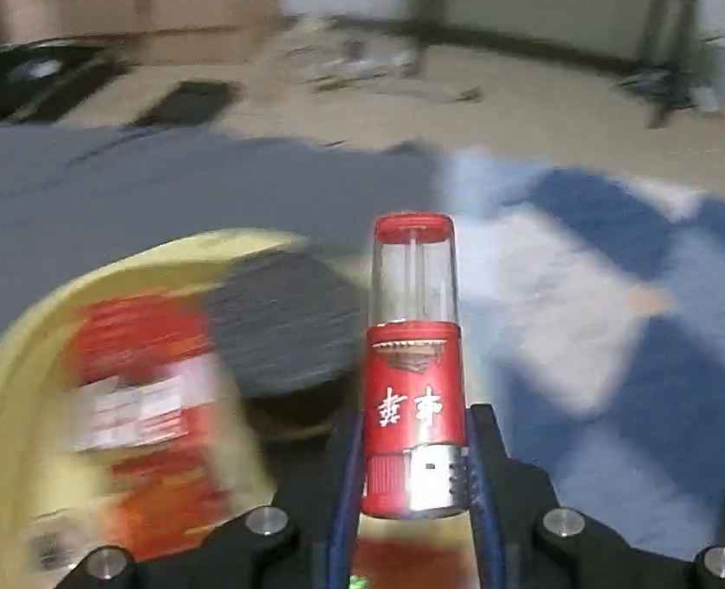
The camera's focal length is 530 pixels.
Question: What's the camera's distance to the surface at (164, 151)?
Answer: 40.8 cm

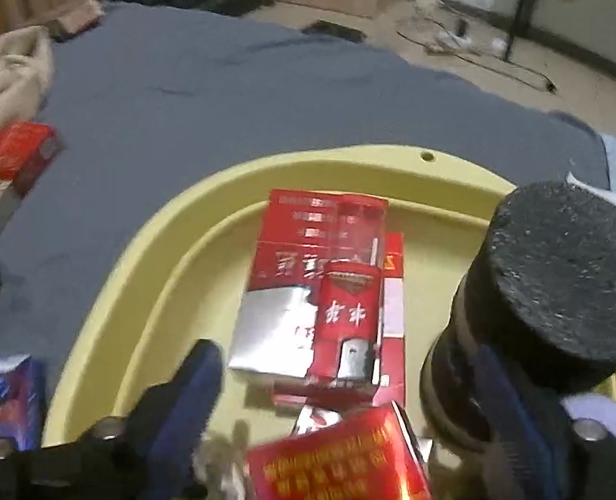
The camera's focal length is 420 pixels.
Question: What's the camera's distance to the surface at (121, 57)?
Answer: 33.0 cm

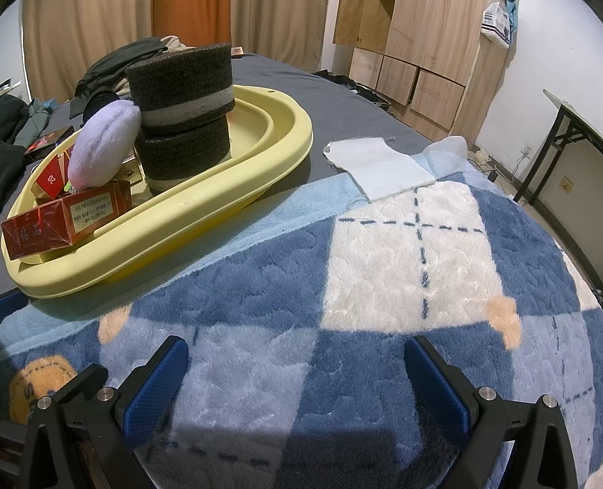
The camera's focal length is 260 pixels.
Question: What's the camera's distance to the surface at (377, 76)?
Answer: 159.8 cm

